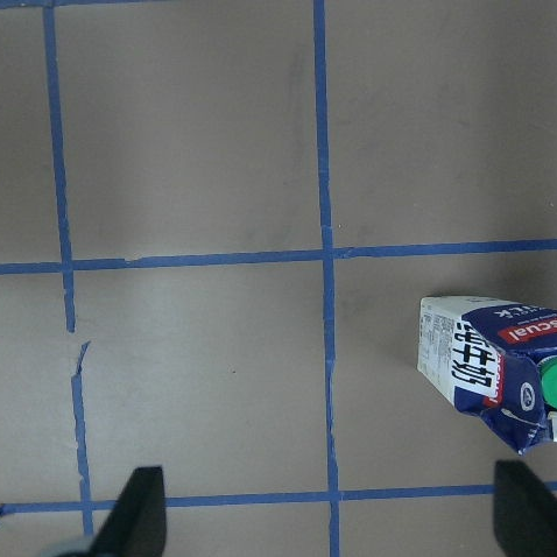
Along the tool axis, the carton at (512,368) sits beyond the tool tip by 0.19 m.
For the fingers to line up with the carton at (512,368), the hand should shift 0.13 m to the right.
